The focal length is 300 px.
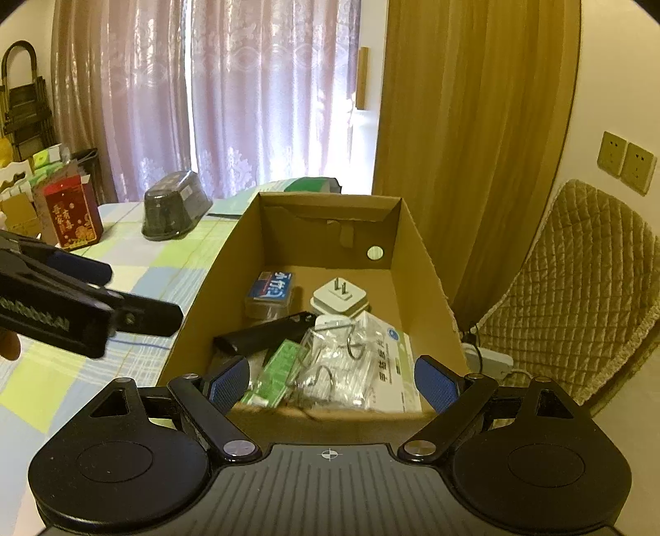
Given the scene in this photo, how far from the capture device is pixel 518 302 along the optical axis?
0.704 m

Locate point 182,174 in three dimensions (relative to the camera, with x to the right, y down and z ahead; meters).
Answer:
(-0.334, -0.254, 0.615)

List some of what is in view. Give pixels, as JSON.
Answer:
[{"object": "clear packet", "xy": [334, 363]}]

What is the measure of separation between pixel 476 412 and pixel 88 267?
23.1 centimetres

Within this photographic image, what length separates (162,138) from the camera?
4.356ft

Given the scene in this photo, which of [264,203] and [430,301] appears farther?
[264,203]

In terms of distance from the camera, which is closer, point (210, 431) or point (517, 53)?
point (210, 431)

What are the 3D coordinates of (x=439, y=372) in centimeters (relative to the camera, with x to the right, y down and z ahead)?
(4.2, 3.3, 10.9)

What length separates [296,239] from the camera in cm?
46.8

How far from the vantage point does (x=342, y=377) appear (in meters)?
0.266

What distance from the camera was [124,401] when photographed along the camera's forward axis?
72 millimetres

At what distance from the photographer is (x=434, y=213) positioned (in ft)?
2.373

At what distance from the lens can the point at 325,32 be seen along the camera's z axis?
1.029m

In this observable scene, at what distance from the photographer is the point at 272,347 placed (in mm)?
304

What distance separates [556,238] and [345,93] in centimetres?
109.4

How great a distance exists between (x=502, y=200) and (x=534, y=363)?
0.417 m

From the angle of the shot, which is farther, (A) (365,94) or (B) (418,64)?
(A) (365,94)

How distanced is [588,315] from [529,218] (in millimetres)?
365
